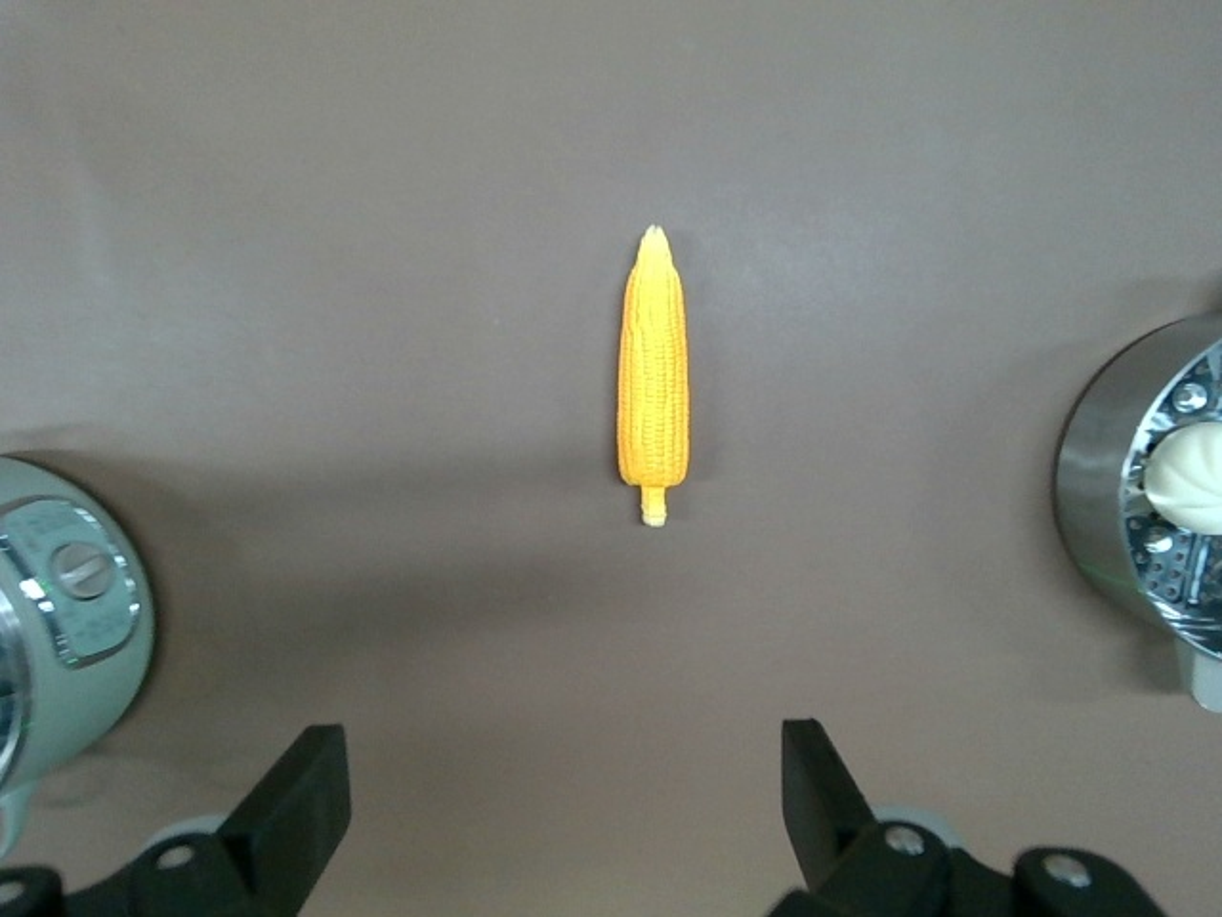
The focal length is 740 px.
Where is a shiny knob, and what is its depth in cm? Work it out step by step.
Position in the image: (83, 568)
Edge pixels: (83, 543), (83, 598)
Size in the image = 598 - 543 = 55 px
Actual size ≈ 3.9 cm
Distance = focal length · actual size / size in the image = 740 · 3.9 / 55 = 52.5 cm
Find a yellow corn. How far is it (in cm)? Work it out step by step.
Position in the image: (652, 430)
Edge pixels: (653, 226), (653, 526)
Size in the image = 526 - 226 = 300 px
Actual size ≈ 20.9 cm
Distance = focal length · actual size / size in the image = 740 · 20.9 / 300 = 51.6 cm
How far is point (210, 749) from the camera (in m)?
0.592
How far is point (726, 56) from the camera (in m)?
0.503
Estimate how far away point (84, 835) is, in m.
0.609
